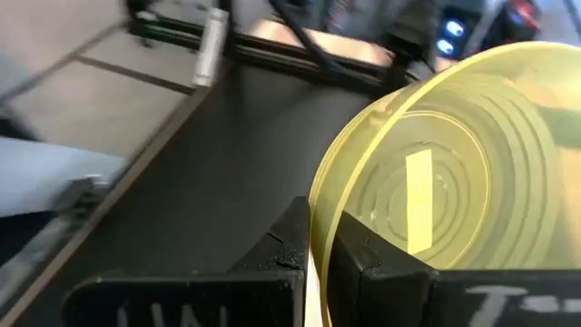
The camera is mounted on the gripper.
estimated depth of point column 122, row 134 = 1.609 m
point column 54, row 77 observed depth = 1.911 m
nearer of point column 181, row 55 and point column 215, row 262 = Point column 215, row 262
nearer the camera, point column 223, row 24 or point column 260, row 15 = Point column 223, row 24
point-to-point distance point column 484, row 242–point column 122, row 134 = 1.788 m
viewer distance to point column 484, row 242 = 0.149 m
